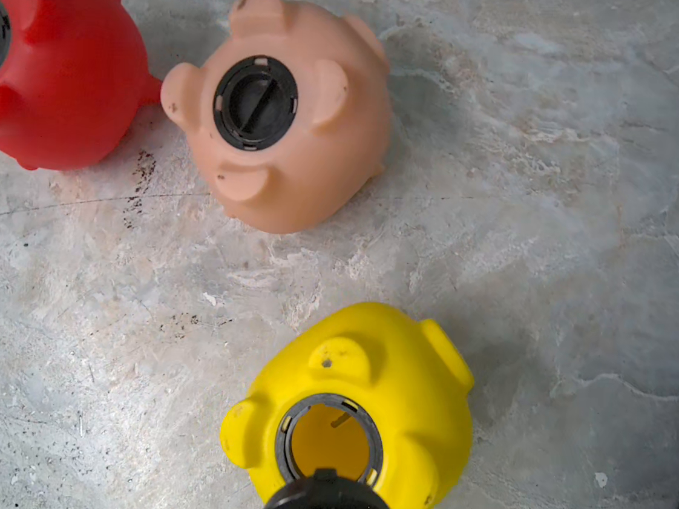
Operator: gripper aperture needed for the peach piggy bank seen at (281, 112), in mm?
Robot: 114 mm
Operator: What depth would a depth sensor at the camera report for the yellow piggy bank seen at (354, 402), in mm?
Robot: 178 mm
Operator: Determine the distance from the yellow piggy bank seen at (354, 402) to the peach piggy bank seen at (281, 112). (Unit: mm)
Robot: 135 mm
